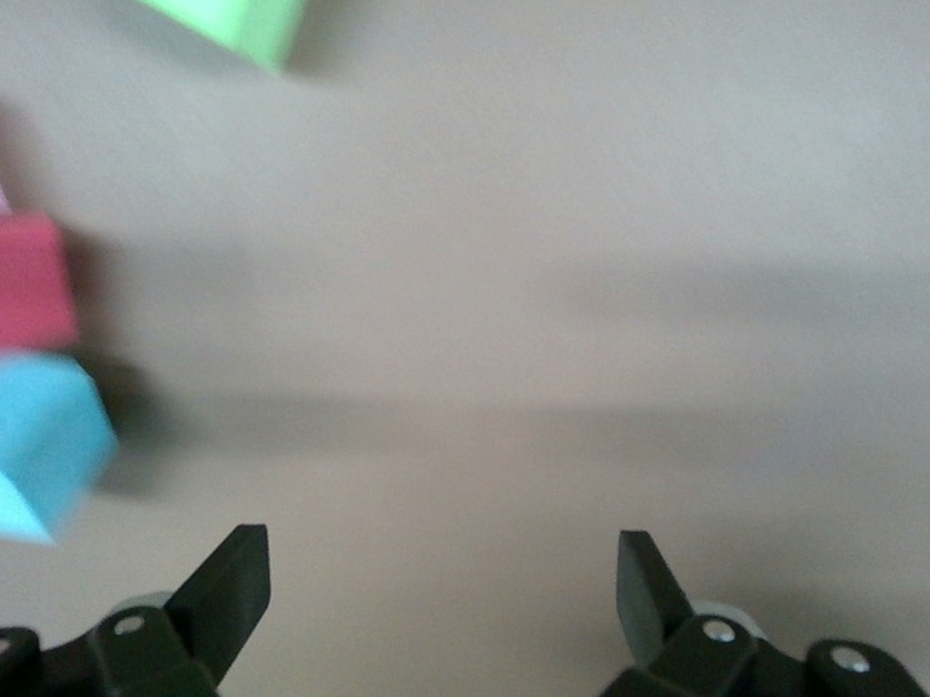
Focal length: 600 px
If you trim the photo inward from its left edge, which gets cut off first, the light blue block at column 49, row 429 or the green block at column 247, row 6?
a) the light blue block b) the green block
a) the light blue block
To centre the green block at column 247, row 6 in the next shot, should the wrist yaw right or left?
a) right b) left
b) left
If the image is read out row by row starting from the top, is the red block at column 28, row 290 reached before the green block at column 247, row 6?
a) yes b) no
b) no
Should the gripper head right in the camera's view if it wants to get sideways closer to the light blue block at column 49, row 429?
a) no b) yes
a) no
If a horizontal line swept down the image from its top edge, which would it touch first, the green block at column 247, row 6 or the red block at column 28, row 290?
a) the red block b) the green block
b) the green block
